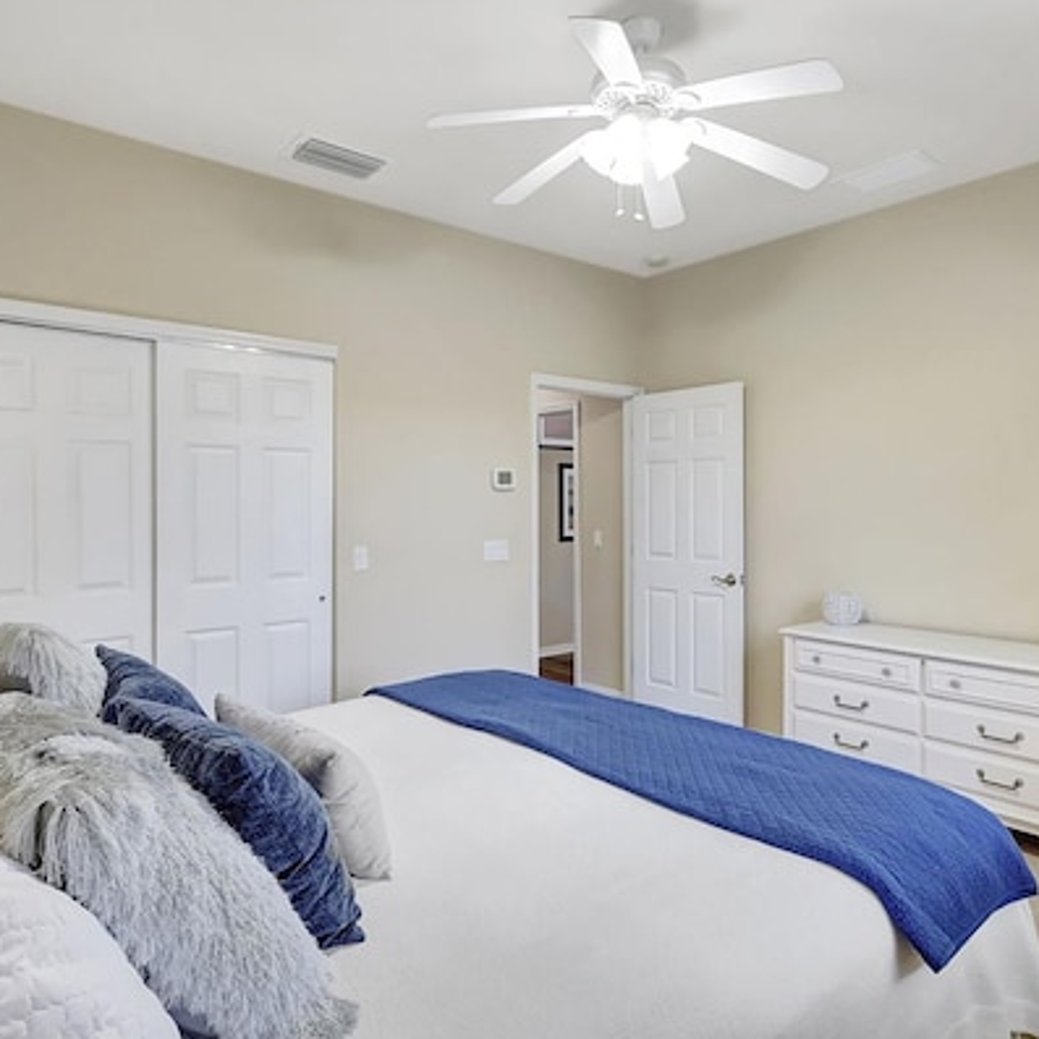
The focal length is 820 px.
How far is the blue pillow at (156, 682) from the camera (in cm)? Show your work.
Edge pixels: (104, 707), (206, 711)
Physical span ~ 21.8 cm
Span in the image = sqrt((206 - 104)**2 + (711 - 707)**2) = 102 px
Distance = focal length * physical span / span in the image = 820 * 21.8 / 102 = 175.3 cm
